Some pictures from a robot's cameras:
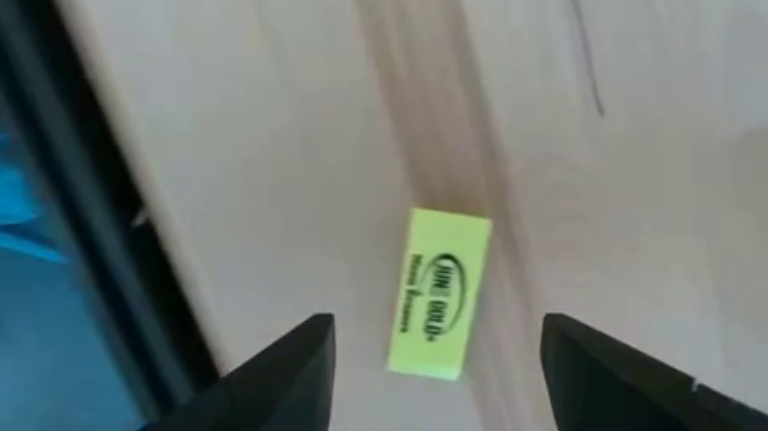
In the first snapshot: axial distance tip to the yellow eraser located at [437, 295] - 4.3 centimetres.
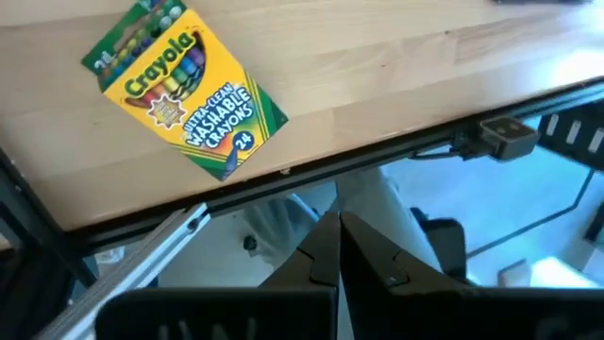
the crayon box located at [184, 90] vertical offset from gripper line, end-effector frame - 3.9 centimetres up.
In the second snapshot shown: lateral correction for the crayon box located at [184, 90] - 8.8 centimetres left.
